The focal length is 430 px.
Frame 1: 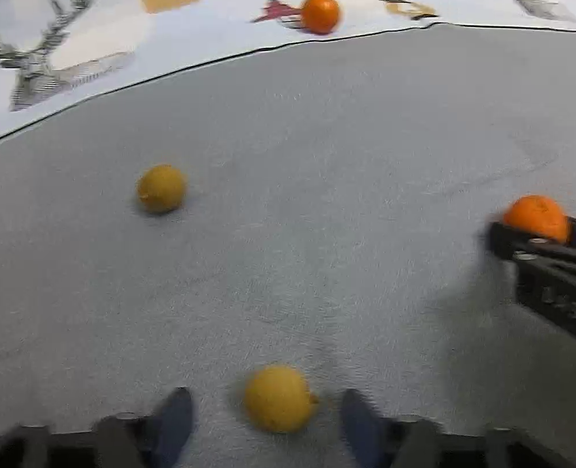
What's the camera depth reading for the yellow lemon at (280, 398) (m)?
0.140 m
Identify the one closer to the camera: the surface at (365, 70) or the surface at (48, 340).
the surface at (48, 340)
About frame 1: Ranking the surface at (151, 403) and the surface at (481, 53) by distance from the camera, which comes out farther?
the surface at (481, 53)
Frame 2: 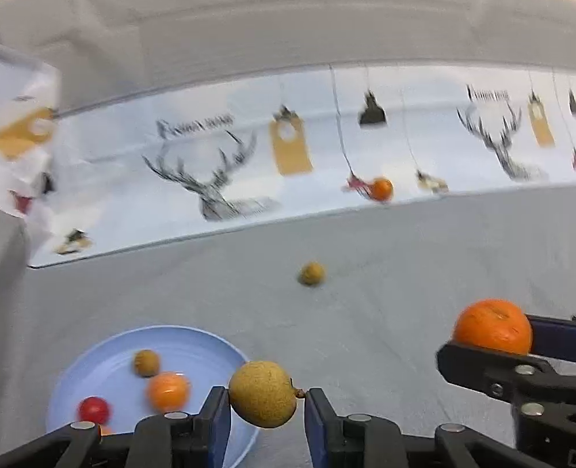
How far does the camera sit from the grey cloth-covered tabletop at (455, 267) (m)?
0.540 m
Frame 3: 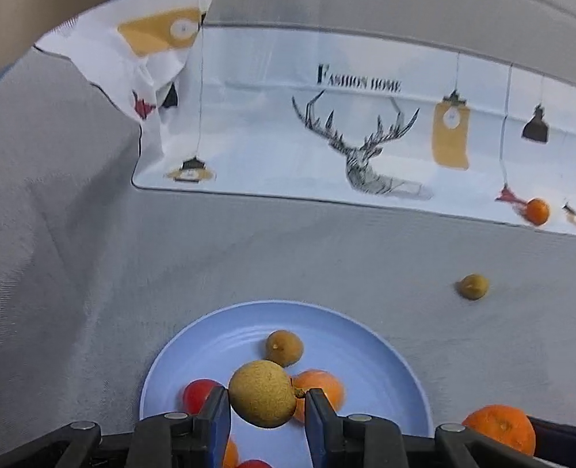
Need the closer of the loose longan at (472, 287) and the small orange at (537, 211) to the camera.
the loose longan
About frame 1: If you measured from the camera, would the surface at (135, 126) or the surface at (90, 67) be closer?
the surface at (135, 126)
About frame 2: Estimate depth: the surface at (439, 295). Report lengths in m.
0.494 m
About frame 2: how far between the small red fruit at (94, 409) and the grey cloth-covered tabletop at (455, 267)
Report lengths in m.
0.461 m
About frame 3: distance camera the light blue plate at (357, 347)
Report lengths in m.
0.319 m
